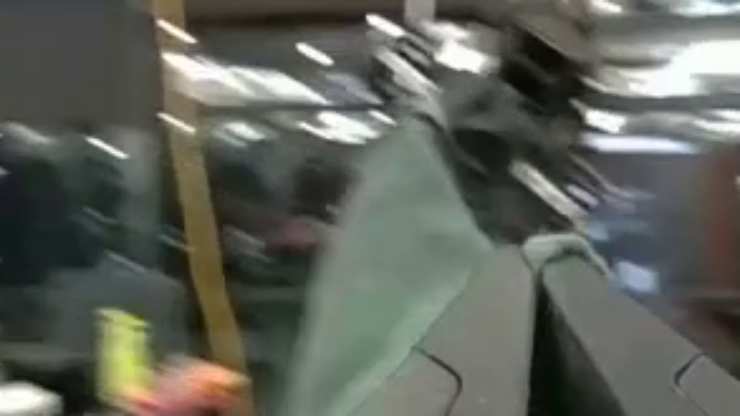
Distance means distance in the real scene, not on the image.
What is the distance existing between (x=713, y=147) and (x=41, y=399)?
258.2 cm

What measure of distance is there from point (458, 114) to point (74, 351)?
2332 millimetres

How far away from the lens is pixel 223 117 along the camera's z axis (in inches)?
138.13

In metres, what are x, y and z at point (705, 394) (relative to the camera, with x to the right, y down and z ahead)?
(0.028, 0.015, 0.066)

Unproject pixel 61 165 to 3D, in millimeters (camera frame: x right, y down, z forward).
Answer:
(-1297, -188, 3567)

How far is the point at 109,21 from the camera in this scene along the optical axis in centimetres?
353.6

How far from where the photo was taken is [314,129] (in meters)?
3.469

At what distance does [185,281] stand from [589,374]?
3.548 m

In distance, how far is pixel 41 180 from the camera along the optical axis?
3576 millimetres

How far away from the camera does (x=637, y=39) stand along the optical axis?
324.2 cm

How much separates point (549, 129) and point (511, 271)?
42.9 centimetres

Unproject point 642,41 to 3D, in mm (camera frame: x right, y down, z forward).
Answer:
(1121, -683, 3240)

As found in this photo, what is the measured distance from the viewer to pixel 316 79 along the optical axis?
3457 millimetres

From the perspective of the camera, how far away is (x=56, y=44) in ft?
11.709

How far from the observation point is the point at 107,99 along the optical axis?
3.555 metres

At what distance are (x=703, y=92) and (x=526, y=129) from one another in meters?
3.039

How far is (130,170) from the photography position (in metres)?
3.548
